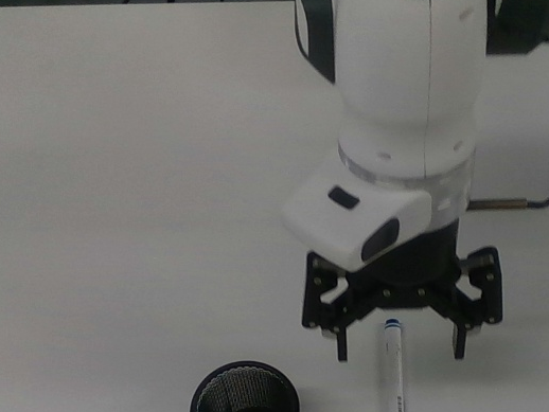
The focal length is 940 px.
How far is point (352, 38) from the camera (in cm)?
51.0
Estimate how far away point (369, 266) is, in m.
0.647
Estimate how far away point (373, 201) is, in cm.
57.3
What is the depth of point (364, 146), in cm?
56.3
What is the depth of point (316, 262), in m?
0.683
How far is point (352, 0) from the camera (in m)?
0.497
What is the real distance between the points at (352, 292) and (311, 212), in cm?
14.3
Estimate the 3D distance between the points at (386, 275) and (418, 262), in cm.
2.6
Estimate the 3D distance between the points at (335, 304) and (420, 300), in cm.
7.6
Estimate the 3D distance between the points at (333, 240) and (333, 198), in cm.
3.1
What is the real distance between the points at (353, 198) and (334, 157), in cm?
3.6
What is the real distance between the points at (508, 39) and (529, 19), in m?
0.019
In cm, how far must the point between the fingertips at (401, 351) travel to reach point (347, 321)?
6.8
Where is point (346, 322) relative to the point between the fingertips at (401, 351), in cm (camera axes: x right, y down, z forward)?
-4.3, -2.2, -4.8
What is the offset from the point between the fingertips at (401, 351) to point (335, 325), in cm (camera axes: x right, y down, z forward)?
-5.1, -1.9, -4.6
